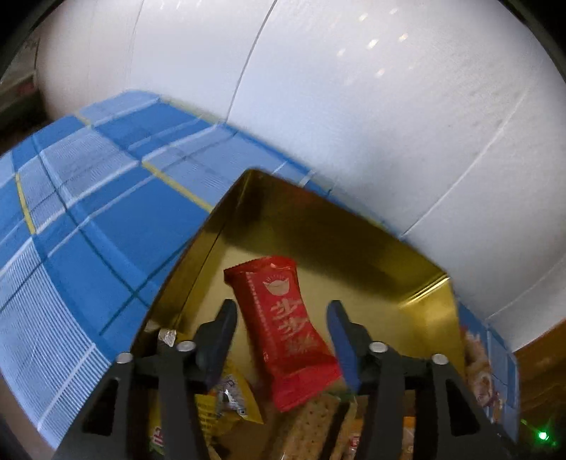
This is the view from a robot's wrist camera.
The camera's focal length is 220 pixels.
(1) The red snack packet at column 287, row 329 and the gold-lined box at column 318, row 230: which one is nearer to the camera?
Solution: The red snack packet
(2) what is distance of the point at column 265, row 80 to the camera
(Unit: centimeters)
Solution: About 26.7 cm
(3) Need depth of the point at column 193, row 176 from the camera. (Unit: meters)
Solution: About 0.224 m
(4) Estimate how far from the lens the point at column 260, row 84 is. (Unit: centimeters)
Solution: About 27.5 cm
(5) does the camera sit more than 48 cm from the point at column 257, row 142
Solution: No
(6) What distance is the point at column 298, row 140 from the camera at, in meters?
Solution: About 0.319 m
